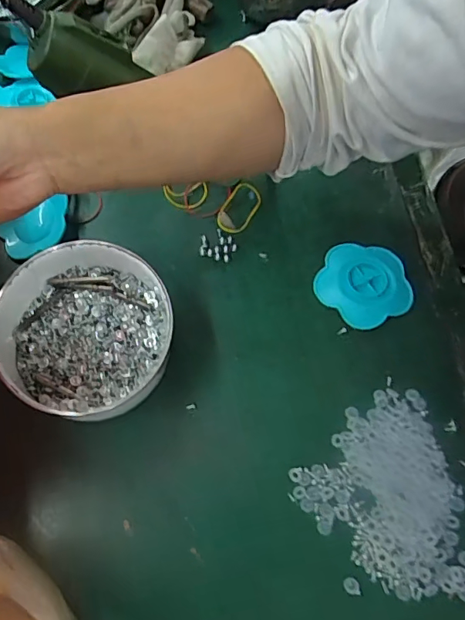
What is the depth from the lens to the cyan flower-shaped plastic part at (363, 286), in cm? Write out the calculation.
Edge pixels: (312, 287), (412, 288)
True size parallel to the image plane ≈ 9.0 cm
Apparent size = √((412 - 312)² + (288 - 287)²) = 100 px
Focal length ≈ 470 px
Distance = focal length · true size / apparent size = 470 · 9.0 / 100 = 42.3 cm
